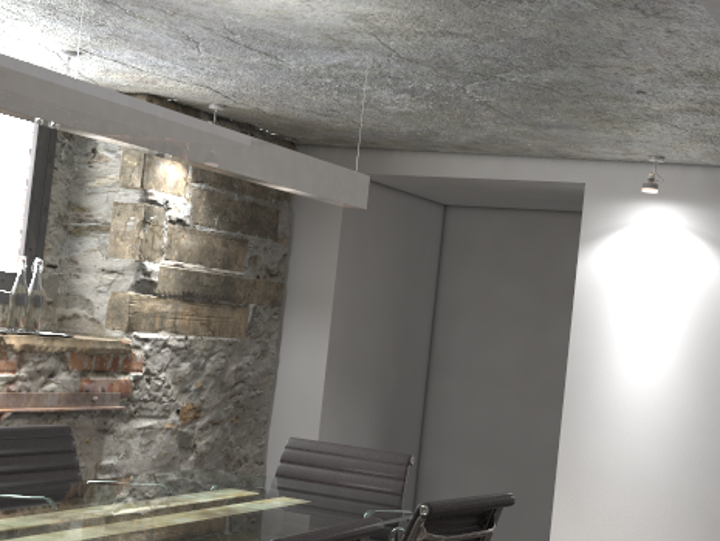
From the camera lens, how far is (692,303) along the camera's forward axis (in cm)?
633

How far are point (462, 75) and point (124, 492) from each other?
73.5 inches

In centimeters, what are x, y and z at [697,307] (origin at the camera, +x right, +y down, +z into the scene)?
(157, 17, 632)

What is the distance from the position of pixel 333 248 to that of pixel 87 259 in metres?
1.47

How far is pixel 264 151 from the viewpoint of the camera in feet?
12.9

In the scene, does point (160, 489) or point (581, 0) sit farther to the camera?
point (160, 489)

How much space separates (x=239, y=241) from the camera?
22.3 ft

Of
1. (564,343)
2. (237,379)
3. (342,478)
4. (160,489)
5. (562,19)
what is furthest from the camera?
(564,343)

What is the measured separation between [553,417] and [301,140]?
2.27 metres

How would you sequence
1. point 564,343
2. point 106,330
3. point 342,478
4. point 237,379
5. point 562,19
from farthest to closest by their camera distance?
point 564,343 > point 237,379 > point 106,330 > point 342,478 > point 562,19

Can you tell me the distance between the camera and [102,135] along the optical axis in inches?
129

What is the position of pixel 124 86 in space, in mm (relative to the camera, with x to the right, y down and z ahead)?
(-1000, -786, 5952)

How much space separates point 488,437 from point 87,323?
2.93 metres

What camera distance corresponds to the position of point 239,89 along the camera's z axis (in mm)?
5665

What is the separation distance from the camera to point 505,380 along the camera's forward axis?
8131 millimetres

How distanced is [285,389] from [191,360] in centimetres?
85

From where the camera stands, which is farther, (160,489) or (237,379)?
(237,379)

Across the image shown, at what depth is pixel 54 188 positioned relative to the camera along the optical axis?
20.0ft

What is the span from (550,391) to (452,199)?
1.26m

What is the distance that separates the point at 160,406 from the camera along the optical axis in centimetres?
629

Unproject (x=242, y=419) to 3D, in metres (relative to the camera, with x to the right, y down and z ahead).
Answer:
(-0.59, 0.75, 6.97)

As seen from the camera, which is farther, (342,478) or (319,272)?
(319,272)

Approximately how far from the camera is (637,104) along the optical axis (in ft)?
16.3
